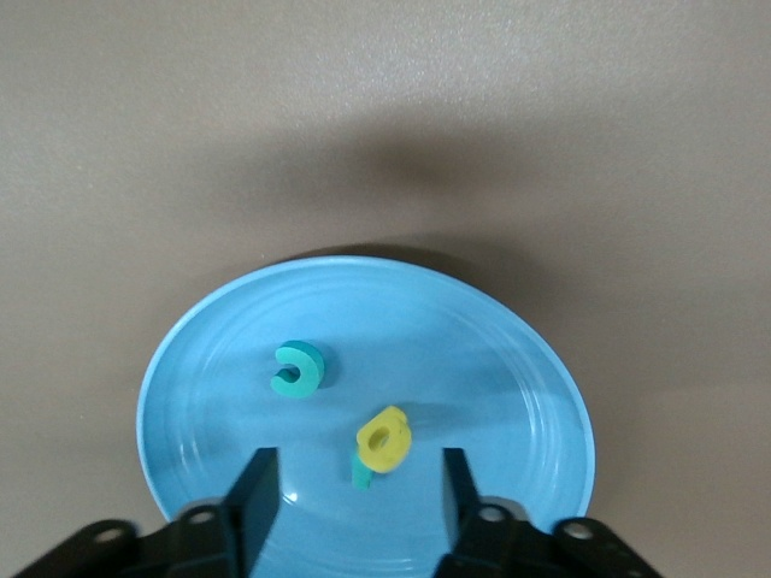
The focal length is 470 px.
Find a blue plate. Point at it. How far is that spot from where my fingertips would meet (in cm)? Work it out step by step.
Where the fingertips would meet: pixel (359, 470), depth ~ 16.4 cm
Blue plate: pixel (407, 337), depth ~ 19.5 cm
Ahead = object depth - fingertip depth = 19.5 - 16.4 = 3.1 cm
Right of the fingertips ~ 1.8 cm
Down from the fingertips ~ -4.4 cm
Straight-line distance = sqrt(ahead**2 + right**2 + down**2) = sqrt(3.1**2 + 1.8**2 + (-4.4)**2) = 5.7 cm
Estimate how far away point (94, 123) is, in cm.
17.9
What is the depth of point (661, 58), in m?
0.155
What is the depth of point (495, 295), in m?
0.190
